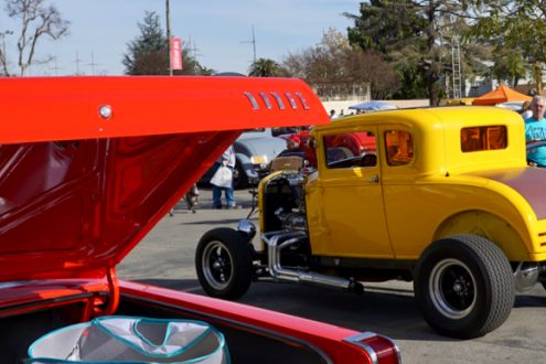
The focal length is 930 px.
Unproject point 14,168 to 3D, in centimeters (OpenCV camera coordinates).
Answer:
(-77, -5, 293)

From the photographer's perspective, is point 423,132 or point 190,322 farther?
point 423,132

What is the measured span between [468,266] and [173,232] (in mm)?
8410

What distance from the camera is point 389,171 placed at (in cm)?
746

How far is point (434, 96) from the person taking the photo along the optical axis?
57453 mm

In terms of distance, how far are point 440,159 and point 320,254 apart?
1510mm

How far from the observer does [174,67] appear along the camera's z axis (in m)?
38.9

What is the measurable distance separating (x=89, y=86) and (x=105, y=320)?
1.20 m

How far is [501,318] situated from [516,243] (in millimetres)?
582

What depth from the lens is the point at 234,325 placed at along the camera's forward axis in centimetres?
324

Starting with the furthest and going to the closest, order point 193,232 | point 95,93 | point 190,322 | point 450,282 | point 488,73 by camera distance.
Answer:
point 488,73, point 193,232, point 450,282, point 190,322, point 95,93

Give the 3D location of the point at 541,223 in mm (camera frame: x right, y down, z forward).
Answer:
(1946, 306, 6602)

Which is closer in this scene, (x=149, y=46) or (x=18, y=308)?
(x=18, y=308)

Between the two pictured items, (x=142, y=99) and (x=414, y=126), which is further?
(x=414, y=126)

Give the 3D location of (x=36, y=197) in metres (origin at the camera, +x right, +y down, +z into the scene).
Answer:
(-0.75, 0.05, 3.12)

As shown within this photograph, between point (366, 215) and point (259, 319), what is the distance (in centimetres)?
457

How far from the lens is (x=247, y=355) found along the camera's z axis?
3213 millimetres

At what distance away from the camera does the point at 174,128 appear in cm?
236

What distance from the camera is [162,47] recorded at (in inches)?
2605

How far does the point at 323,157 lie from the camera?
315 inches

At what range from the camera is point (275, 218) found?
8.96m

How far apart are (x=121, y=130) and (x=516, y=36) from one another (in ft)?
76.5

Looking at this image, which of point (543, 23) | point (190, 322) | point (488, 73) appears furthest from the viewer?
point (488, 73)
